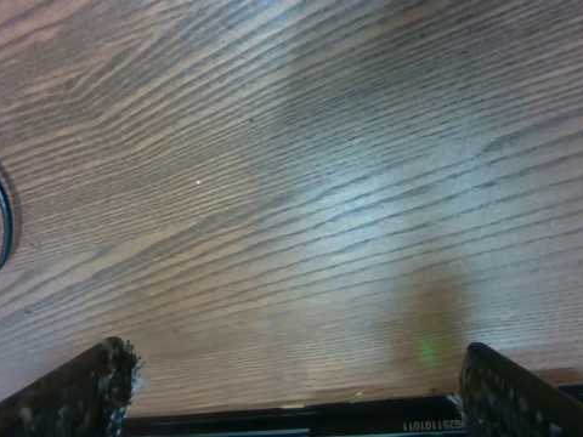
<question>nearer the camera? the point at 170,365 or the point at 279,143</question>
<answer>point at 279,143</answer>
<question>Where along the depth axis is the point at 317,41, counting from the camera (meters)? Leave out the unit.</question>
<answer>0.155</answer>
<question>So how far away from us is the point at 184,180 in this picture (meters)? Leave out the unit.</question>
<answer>0.209</answer>
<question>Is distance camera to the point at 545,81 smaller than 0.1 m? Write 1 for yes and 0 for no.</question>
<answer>0</answer>
